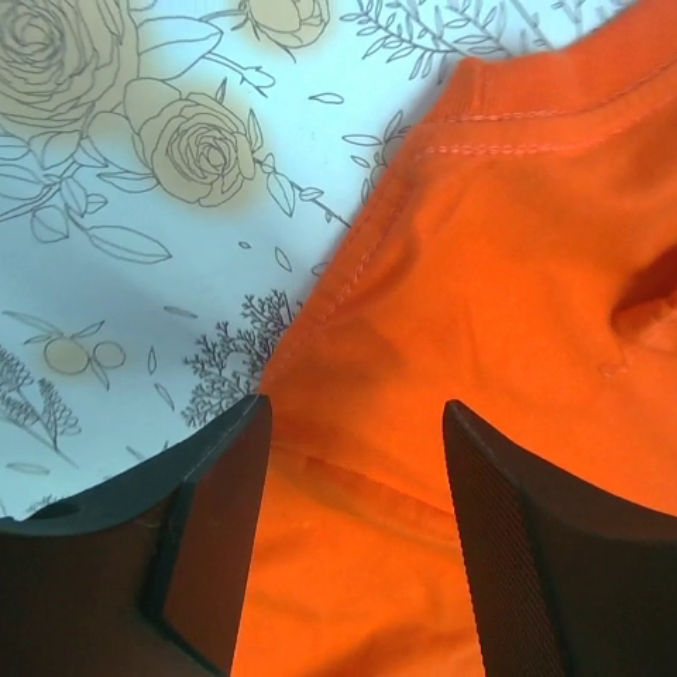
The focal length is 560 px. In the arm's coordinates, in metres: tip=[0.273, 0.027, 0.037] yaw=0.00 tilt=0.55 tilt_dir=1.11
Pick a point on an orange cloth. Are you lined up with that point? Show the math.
Orange cloth: pixel (580, 257)
Going straight down, the gripper lands at: (334, 376)
Error right in the image ~ 0.077 m
Error up in the image ~ 0.033 m
Image right, in the arm's axes = (cos(yaw), sin(yaw)) = (cos(0.00), sin(0.00)) = (1.000, 0.000)
Image up, in the arm's axes = (-sin(yaw), cos(yaw)) = (0.000, 1.000)
Move = error right * image right + error up * image up = 0.077 * (1.000, 0.000) + 0.033 * (0.000, 1.000) = (0.077, 0.033) m
Target = tip + move = (0.273, 0.027) + (0.077, 0.033) = (0.350, 0.060) m
Distance to move = sqrt(0.077**2 + 0.033**2) = 0.084 m
Lined up (within 0.02 m)? 0.084 >= 0.02, so no
